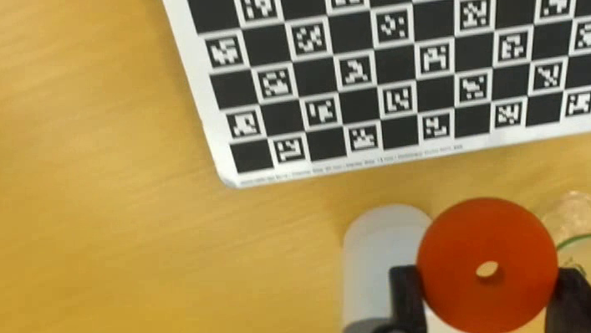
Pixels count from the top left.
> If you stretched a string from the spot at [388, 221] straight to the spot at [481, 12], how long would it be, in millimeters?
About 122 millimeters.
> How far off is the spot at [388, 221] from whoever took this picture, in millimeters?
About 344 millimeters.
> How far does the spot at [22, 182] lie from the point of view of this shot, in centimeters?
About 34.8 centimeters.
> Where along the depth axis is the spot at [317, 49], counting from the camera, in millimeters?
About 300 millimeters.
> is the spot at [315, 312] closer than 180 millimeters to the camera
No.
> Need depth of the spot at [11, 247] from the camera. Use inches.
About 14.6 inches.
